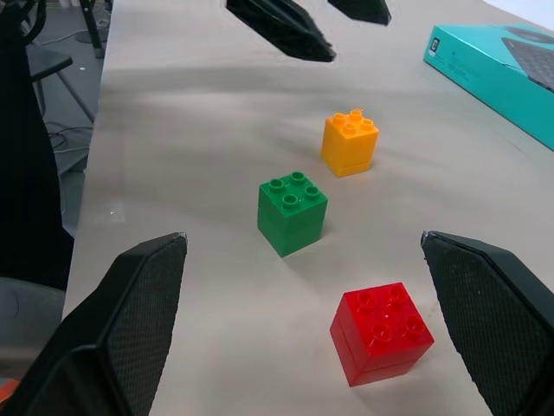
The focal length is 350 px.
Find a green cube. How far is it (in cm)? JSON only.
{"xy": [291, 204], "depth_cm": 18.5}
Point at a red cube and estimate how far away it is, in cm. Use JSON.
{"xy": [379, 333], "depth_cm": 13.6}
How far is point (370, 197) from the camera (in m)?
0.252
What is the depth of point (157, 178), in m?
0.255
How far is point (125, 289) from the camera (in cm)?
6.4
